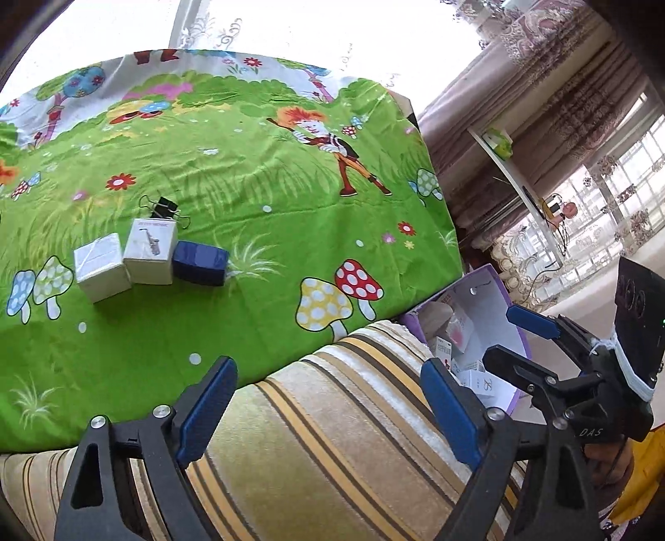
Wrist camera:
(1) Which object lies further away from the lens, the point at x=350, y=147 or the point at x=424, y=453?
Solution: the point at x=350, y=147
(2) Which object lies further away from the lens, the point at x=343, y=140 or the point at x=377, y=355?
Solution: the point at x=343, y=140
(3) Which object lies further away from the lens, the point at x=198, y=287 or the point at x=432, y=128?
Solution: the point at x=432, y=128
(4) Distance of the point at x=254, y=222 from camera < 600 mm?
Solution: yes
